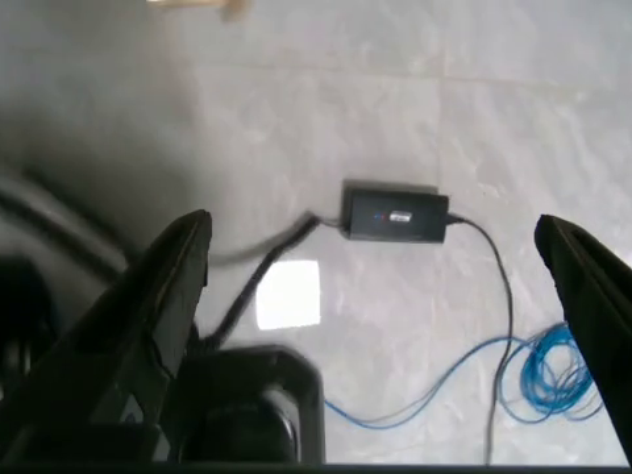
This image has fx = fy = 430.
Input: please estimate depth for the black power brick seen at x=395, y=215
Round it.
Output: 0.81 meters.
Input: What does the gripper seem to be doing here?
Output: It seems to be positioned over the black adapter-like box on the floor, perhaps about to pick it up.
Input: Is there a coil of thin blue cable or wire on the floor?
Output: Yes, a loose coil of thin blue cable lies on the floor at the right.
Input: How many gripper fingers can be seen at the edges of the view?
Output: Two fingers.
